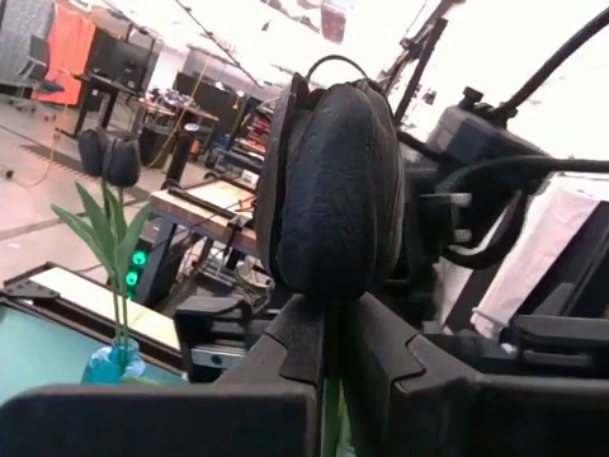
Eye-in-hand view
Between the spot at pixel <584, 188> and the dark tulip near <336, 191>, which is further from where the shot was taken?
The spot at pixel <584, 188>.
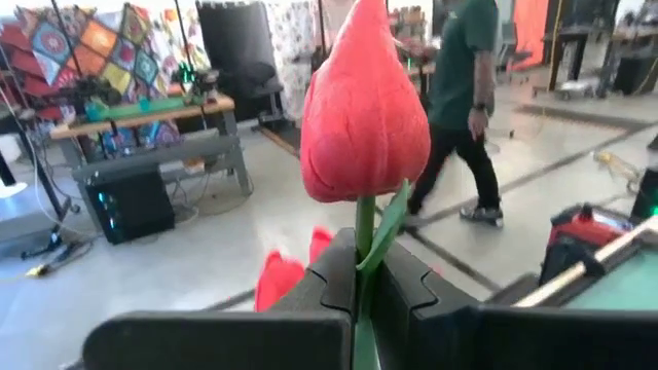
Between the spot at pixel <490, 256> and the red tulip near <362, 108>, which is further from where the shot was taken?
The spot at pixel <490, 256>.
